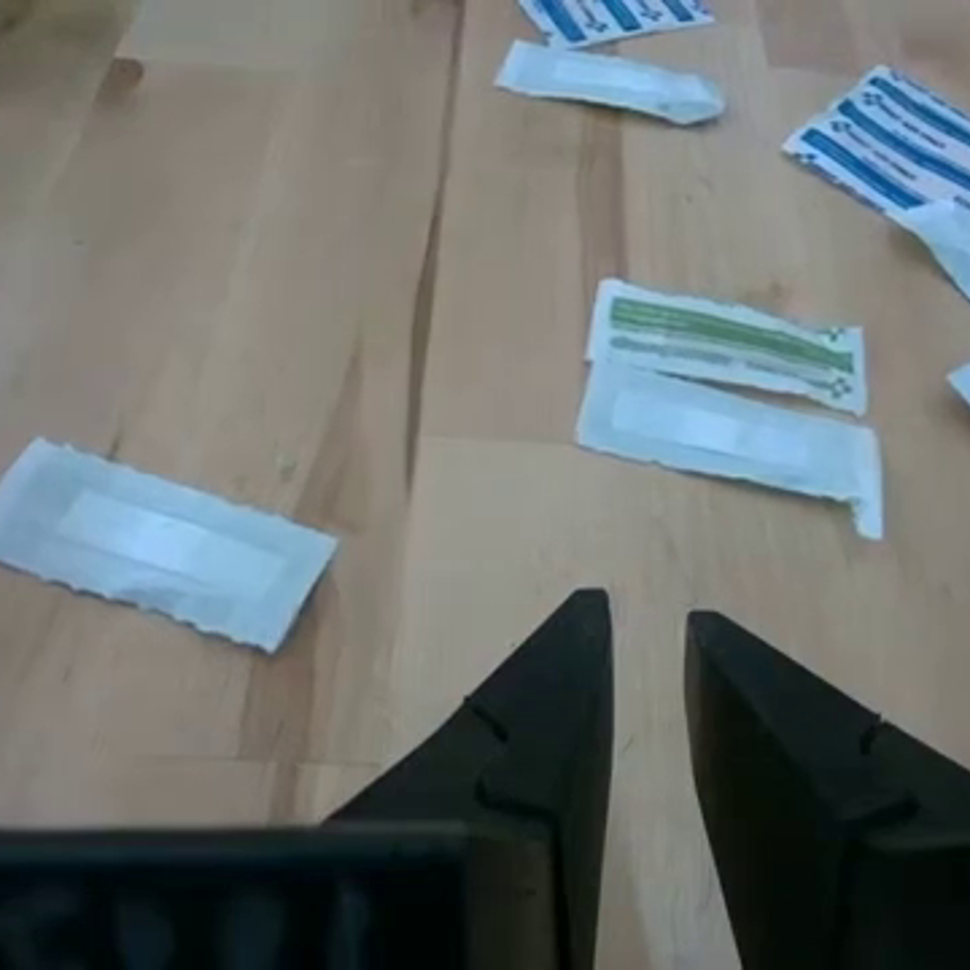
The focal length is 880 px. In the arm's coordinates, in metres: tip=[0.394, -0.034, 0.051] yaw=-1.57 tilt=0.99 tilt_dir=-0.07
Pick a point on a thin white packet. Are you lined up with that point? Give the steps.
Thin white packet: at (117, 534)
Spot straight below the gripper: (601, 755)
Gap right in the picture ~ -0.085 m
Gap up in the picture ~ 0.035 m
Picture right, in the arm's axes = (cos(yaw), sin(yaw)) = (cos(-1.57), sin(-1.57)) = (0.001, -1.000)
Picture up, in the arm's axes = (-sin(yaw), cos(yaw)) = (1.000, 0.001)
Move = gap right * picture right + gap up * picture up = -0.085 * (0.001, -1.000) + 0.035 * (1.000, 0.001) = (0.035, 0.085) m
Goal = tip + move = (0.394, -0.034) + (0.035, 0.085) = (0.429, 0.051) m
Length of the move = sqrt(0.035**2 + 0.085**2) = 0.092 m
Lined up (within 0.02 m)? 0.092 >= 0.02, so no
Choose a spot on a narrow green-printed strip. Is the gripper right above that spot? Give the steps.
Narrow green-printed strip: at (639, 313)
Spot straight below the gripper: (601, 755)
Gap right in the picture ~ 0.010 m
Gap up in the picture ~ 0.096 m
Picture right, in the arm's axes = (cos(yaw), sin(yaw)) = (cos(-1.57), sin(-1.57)) = (0.001, -1.000)
Picture up, in the arm's axes = (-sin(yaw), cos(yaw)) = (1.000, 0.001)
Move = gap right * picture right + gap up * picture up = 0.010 * (0.001, -1.000) + 0.096 * (1.000, 0.001) = (0.096, -0.010) m
Goal = tip + move = (0.394, -0.034) + (0.096, -0.010) = (0.490, -0.044) m
Length of the move = sqrt(0.096**2 + (-0.010)**2) = 0.097 m
Lined up (within 0.02 m)? 0.097 >= 0.02, so no
